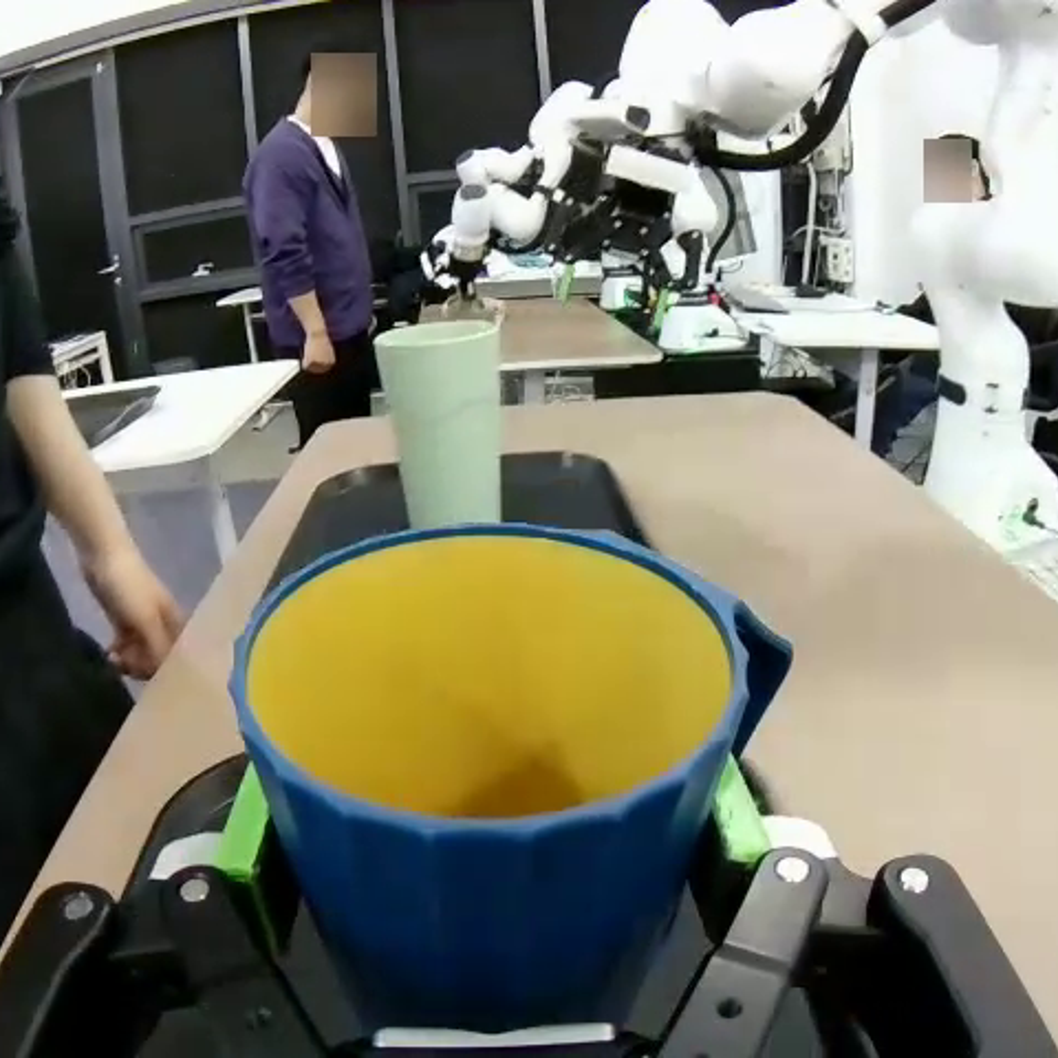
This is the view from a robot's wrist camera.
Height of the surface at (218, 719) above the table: 0.00 m.
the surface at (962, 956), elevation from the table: 0.16 m.
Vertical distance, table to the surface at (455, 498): 0.05 m.
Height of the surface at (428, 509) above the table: 0.04 m.
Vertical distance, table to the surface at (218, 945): 0.17 m.
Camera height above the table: 0.24 m.
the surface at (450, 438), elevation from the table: 0.09 m.
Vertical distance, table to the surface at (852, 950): 0.16 m.
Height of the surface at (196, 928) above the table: 0.17 m.
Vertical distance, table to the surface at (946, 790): 0.00 m.
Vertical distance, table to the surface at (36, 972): 0.17 m.
